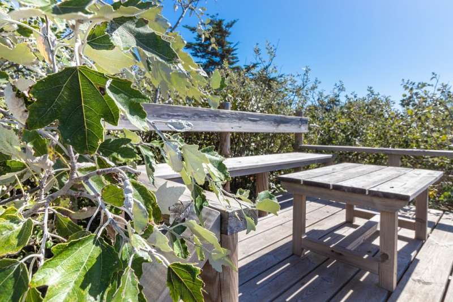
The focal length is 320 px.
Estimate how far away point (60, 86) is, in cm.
40.4
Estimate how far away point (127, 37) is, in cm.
43.0
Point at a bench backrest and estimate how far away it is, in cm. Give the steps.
Position in the image: (219, 120)
Edge pixels: (107, 126), (307, 124)
Apparent size = √((307 − 107)² + (126 − 124)²) = 200 px
Physical size ≈ 118.4 cm
Distance from the camera = focal length × physical size ÷ apparent size = 320 × 118.4 ÷ 200 = 189.4 cm
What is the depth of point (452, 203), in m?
2.385
